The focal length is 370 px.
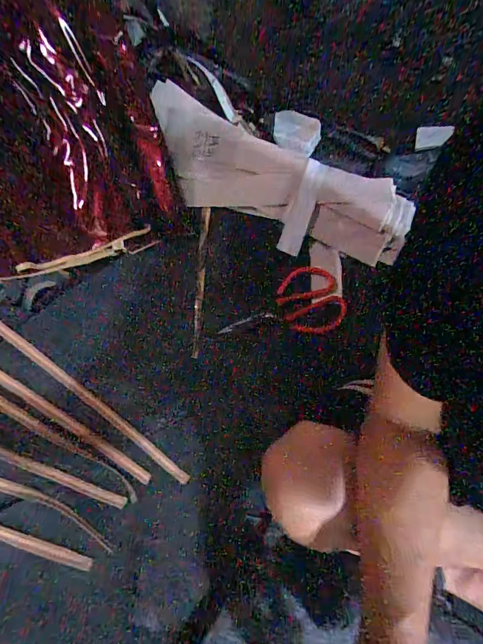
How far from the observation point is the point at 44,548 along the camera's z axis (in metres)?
0.46

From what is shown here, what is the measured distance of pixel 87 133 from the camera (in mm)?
585

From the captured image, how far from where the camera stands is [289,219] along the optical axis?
65.0cm

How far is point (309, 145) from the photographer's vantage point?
0.66 metres

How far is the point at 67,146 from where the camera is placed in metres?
0.57

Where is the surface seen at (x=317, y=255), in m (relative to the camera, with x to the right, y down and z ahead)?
(0.134, -0.115, 0.647)

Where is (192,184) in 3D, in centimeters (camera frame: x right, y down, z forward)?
(-8.2, -23.3, 63.9)

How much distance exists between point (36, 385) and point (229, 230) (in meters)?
0.39

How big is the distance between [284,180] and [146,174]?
23.2 centimetres

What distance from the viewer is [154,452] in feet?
1.72

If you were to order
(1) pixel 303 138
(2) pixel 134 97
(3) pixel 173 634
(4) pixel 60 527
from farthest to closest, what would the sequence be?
(1) pixel 303 138 > (2) pixel 134 97 > (4) pixel 60 527 > (3) pixel 173 634

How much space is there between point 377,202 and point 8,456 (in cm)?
70.4

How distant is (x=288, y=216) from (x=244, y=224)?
0.08 metres

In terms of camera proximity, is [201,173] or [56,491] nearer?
[56,491]

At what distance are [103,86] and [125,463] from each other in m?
0.57

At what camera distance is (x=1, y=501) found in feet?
1.56

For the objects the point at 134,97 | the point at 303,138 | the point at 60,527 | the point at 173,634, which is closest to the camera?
the point at 173,634

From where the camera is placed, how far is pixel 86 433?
20.46 inches

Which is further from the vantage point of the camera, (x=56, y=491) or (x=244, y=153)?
(x=244, y=153)

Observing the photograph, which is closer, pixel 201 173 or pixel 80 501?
pixel 80 501

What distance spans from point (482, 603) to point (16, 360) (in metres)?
0.69

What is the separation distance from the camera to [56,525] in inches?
18.79

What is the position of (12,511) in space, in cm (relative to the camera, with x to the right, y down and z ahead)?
(-30.3, 25.2, 47.3)
